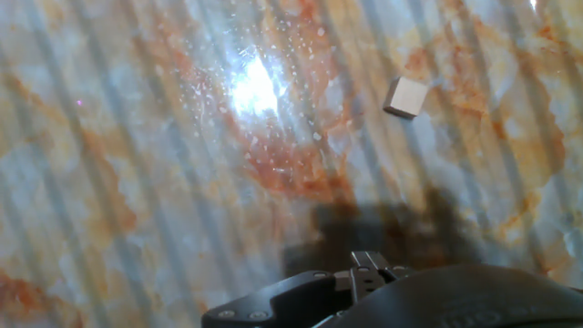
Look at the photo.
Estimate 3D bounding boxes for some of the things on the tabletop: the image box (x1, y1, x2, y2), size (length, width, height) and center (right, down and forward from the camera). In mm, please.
small wooden cube: [384, 77, 429, 118], [34, 33, 29], [111, -65, 410] mm

